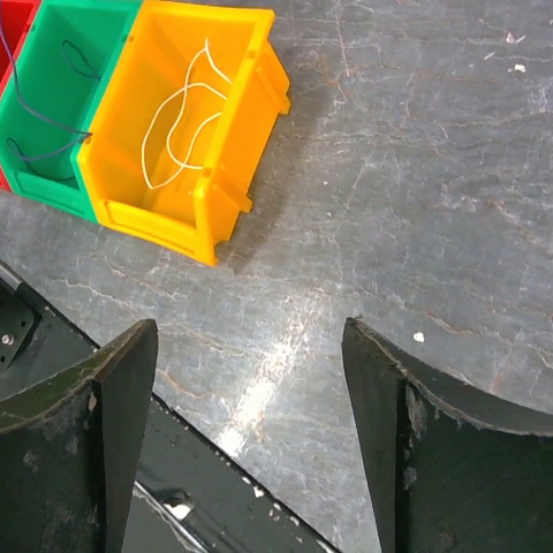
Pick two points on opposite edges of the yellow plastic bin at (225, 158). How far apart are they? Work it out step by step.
Actual size ≈ 13.1 cm
Edges: (108, 88), (264, 147)
Size in the image = √((264 - 108)² + (147 - 88)²) = 167 px
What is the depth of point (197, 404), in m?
0.357
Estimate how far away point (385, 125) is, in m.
0.344
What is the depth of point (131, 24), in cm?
35.6
